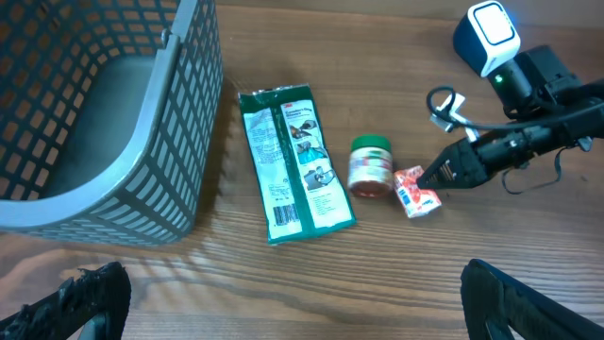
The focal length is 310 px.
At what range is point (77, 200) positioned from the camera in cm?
19.1

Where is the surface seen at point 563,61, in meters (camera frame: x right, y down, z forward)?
(0.569, -0.237, 0.660)

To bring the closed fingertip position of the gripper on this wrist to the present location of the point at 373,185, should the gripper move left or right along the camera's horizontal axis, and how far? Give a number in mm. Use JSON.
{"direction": "right", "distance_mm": 106}

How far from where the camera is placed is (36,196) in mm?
447

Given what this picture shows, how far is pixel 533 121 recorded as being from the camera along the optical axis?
0.365 metres

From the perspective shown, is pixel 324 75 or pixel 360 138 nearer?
pixel 360 138

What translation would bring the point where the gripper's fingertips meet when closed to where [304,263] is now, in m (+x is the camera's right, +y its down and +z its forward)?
(0.003, 0.103, 0.360)

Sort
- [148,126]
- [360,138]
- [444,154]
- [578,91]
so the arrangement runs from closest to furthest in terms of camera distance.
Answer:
[148,126] → [578,91] → [444,154] → [360,138]

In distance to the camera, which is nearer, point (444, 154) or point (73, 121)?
point (444, 154)

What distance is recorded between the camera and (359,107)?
0.587 meters

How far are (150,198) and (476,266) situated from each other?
11.08 inches

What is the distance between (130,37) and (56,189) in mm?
299

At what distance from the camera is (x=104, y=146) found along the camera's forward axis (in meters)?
0.517

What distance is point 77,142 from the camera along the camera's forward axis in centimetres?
51.4

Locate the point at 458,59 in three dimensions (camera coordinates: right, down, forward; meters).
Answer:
(0.334, -0.240, 0.653)

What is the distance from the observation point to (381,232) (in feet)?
1.573

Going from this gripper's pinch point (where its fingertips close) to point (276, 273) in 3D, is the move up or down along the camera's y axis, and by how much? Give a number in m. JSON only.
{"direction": "down", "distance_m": 0.117}

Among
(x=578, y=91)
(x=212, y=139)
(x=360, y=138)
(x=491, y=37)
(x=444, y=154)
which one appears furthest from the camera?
(x=491, y=37)

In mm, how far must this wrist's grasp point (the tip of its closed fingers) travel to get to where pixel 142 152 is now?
164

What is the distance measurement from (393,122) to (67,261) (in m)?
0.578

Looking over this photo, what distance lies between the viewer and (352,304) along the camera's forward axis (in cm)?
43.2

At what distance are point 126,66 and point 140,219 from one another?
430 millimetres

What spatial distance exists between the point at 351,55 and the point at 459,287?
0.480m

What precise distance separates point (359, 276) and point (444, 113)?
0.266m

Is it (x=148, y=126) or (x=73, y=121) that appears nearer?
(x=148, y=126)

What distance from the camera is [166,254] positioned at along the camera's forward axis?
454mm

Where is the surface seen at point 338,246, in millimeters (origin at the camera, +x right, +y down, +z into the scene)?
(54, 116, 468)
